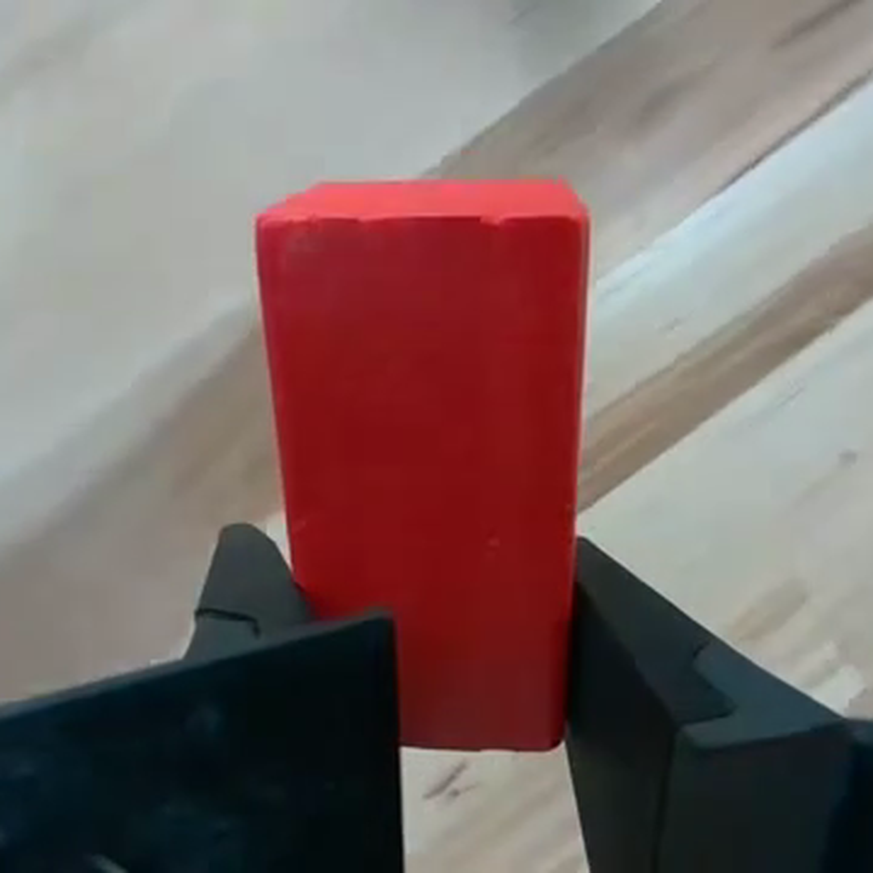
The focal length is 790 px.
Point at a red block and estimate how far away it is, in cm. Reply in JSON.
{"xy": [423, 275], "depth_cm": 6.9}
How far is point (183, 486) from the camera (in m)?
0.185
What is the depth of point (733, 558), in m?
0.203
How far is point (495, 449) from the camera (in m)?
0.076
